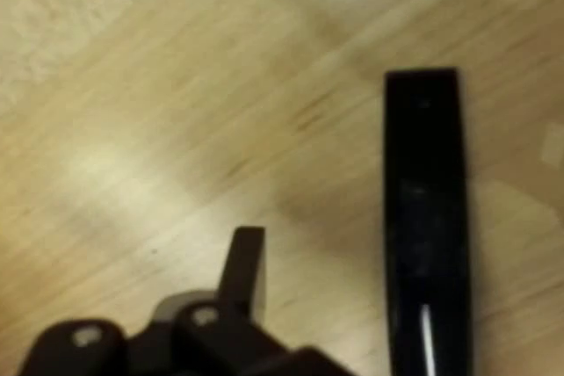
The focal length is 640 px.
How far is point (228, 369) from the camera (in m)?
0.097
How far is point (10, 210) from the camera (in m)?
0.181
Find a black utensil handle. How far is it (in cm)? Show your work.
Location: (425, 164)
Endpoints: (385, 237), (466, 234)
Size in pixels = sqrt((466 - 385)^2 + (237 - 234)^2) = 81 px
Real size: about 2.1 cm
Depth = focal length * real size / size in pixels = 640 * 2.1 / 81 = 16.6 cm
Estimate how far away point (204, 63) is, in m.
0.153
